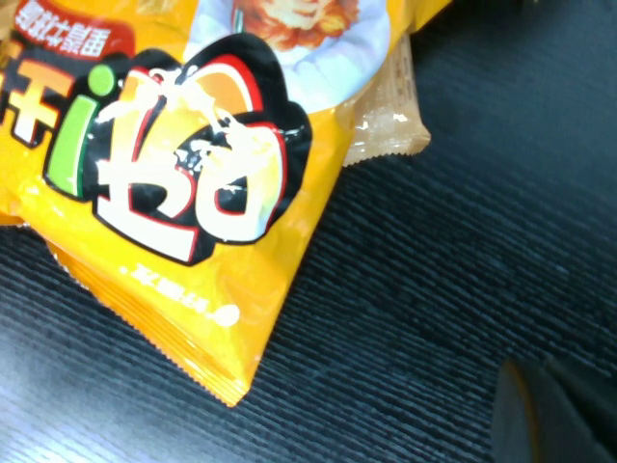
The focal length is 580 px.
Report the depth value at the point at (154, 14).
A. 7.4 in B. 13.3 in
A.

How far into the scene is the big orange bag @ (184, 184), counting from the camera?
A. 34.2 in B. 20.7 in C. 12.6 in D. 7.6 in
D.

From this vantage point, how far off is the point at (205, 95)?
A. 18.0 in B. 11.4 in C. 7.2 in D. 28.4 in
C.

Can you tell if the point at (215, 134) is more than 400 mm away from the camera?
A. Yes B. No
B.

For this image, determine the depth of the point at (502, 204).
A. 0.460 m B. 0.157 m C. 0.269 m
C.

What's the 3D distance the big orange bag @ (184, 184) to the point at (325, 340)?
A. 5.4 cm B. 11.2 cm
B.

